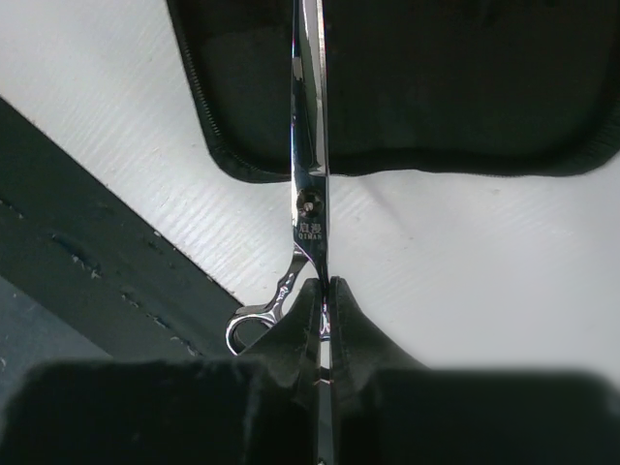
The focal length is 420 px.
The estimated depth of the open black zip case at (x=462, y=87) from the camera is 19.0 cm.
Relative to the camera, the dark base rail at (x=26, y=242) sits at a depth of 30.0 cm.
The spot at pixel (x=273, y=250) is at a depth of 26.8 cm.
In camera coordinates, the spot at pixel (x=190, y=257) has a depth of 28.1 cm.
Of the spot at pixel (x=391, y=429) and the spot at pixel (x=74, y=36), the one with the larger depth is the spot at pixel (x=74, y=36).
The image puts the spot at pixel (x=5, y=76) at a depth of 23.7 cm.
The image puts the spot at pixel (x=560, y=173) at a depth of 20.7 cm.
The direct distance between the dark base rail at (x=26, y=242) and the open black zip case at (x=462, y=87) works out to 30.0 cm.
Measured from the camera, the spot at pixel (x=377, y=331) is 9.3 cm away.
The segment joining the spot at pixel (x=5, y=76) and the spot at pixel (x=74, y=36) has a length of 5.2 cm.
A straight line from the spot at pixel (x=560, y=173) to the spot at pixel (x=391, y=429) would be 22.1 cm long.
